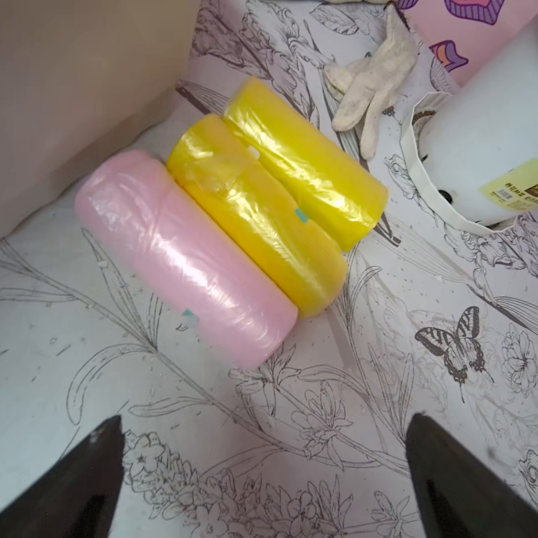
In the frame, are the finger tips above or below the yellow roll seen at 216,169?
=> In the frame, the finger tips are below the yellow roll seen at 216,169.
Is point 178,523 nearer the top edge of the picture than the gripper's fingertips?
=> Nope.
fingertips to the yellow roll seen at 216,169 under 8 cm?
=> Nope
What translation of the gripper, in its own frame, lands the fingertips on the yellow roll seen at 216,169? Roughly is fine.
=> Move the gripper 3 cm left, 6 cm up and 12 cm forward.
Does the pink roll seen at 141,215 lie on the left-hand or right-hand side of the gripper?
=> From what I can see, left.
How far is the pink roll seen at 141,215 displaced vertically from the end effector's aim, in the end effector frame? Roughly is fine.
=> A correction of 4 cm up.
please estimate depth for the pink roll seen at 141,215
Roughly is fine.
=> 16 cm.
